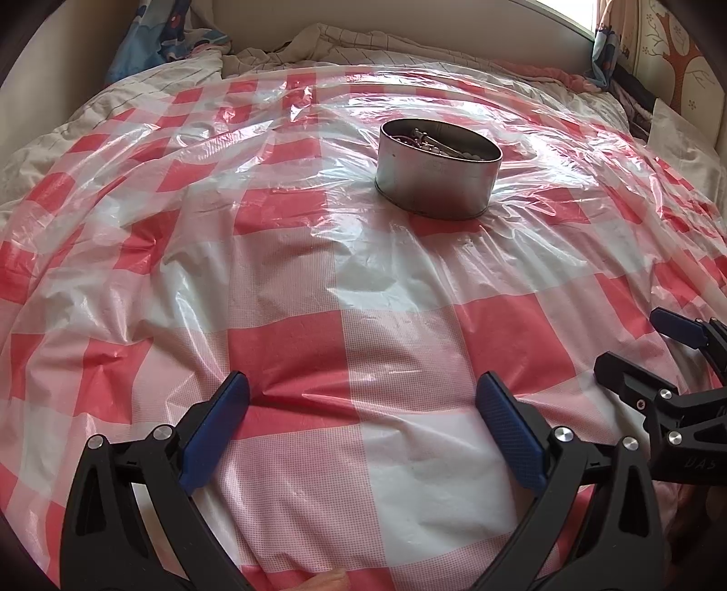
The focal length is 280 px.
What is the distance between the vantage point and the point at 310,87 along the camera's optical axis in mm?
375

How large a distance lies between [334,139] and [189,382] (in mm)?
251

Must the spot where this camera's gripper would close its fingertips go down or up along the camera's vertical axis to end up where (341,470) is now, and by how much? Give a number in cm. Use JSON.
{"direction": "down", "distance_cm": 2.3}

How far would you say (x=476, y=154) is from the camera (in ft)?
0.685

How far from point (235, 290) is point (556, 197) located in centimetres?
25.6

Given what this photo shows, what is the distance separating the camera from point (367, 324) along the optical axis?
0.404 ft

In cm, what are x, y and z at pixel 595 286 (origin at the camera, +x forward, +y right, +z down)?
(13.9, 15.7, -0.6)

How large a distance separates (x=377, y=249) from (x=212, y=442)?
122 millimetres

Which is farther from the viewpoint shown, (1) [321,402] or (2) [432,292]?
(2) [432,292]

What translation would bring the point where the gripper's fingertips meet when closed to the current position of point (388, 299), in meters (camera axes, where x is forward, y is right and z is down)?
(0.003, 0.013, -0.033)

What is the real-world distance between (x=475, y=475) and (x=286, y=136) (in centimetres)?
32.4

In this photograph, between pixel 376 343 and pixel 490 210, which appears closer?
pixel 376 343

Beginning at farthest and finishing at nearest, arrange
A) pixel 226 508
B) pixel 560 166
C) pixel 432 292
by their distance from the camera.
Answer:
pixel 560 166
pixel 432 292
pixel 226 508

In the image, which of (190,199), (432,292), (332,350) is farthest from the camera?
(190,199)

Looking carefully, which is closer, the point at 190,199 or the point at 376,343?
the point at 376,343

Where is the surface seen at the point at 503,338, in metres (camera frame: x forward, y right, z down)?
(0.121, 0.068, 0.020)

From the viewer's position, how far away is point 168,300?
12.3cm

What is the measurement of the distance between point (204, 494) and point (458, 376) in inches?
4.36

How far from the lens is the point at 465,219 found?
0.598 ft

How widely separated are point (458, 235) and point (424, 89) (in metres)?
0.391

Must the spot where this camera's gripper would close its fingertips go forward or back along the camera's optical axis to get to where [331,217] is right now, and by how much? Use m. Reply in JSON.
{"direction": "forward", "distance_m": 0.032}

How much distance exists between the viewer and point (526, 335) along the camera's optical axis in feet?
0.397

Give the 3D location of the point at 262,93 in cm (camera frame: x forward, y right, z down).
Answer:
(37.4, -17.4, -35.5)

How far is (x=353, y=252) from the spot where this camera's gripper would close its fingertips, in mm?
61

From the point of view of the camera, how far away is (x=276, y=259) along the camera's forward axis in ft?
0.463

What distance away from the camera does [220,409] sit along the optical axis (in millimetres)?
81

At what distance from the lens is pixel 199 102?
34.9cm
